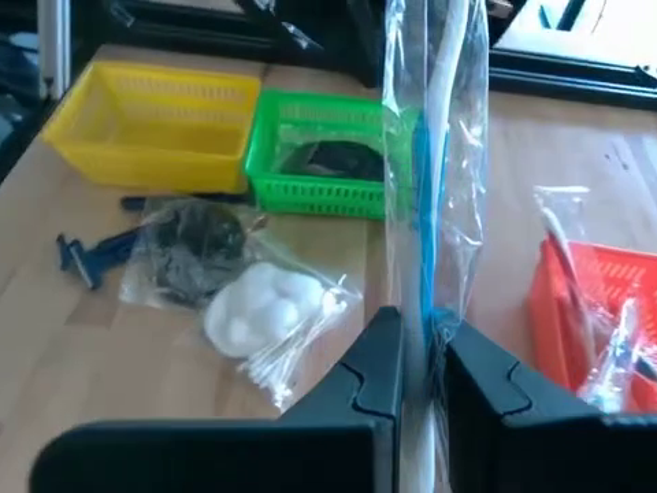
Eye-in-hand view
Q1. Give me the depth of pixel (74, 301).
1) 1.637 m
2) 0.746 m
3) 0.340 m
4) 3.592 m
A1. 3

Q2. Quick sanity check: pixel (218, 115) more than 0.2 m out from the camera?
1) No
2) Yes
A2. 2

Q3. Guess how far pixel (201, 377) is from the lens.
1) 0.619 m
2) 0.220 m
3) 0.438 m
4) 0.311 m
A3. 4

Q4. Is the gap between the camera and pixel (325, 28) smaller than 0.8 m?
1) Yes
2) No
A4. 1

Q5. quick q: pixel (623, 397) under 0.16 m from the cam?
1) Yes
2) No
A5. 2

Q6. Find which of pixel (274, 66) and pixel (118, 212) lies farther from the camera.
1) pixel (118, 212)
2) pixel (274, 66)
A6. 2

